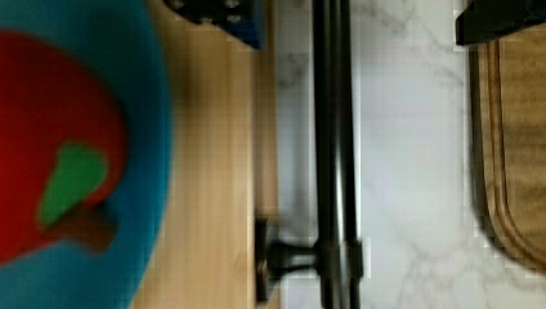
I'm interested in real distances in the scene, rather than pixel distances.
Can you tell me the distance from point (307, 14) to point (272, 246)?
18.6cm

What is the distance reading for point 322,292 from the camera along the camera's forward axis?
21.1cm

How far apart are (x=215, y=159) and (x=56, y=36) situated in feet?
0.30

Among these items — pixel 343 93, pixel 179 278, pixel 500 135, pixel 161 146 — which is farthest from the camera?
pixel 500 135

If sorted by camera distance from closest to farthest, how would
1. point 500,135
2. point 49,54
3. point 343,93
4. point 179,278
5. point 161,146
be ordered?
point 49,54, point 161,146, point 179,278, point 343,93, point 500,135

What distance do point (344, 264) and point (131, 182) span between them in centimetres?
11.3

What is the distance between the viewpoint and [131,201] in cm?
16.1

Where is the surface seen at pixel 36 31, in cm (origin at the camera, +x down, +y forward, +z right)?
(-5.5, 18.3, -11.2)

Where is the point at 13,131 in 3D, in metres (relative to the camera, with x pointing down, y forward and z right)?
(-0.005, 0.109, -0.073)

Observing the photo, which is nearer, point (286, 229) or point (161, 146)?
point (161, 146)

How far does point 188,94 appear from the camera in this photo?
17.8 cm

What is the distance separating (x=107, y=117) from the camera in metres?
0.14

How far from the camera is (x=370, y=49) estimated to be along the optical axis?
301 millimetres

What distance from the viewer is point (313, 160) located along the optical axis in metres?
0.30

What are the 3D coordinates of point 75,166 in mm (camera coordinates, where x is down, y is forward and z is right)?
(5, 122, -62)

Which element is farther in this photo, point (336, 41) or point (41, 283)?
point (336, 41)

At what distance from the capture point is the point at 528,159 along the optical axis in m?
0.27

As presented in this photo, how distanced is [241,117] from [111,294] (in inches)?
3.45

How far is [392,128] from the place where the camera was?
29.7 centimetres

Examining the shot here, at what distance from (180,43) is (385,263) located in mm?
213

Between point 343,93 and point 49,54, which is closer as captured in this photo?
point 49,54

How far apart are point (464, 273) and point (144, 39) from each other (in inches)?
10.35

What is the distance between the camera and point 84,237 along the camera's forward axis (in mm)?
140
